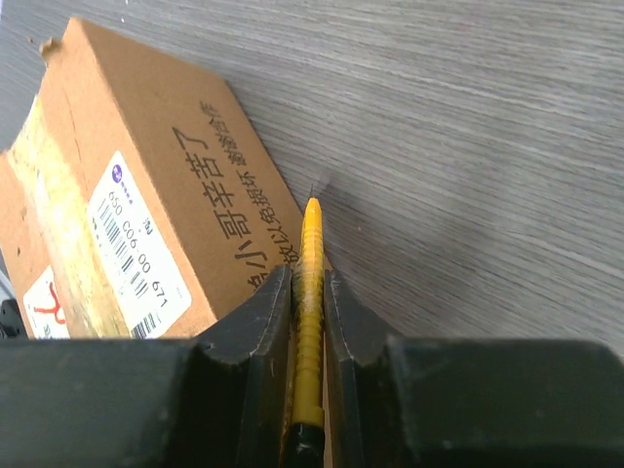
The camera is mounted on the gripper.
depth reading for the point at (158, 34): 283 millimetres
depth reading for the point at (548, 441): 29 millimetres
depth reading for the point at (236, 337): 80 millimetres
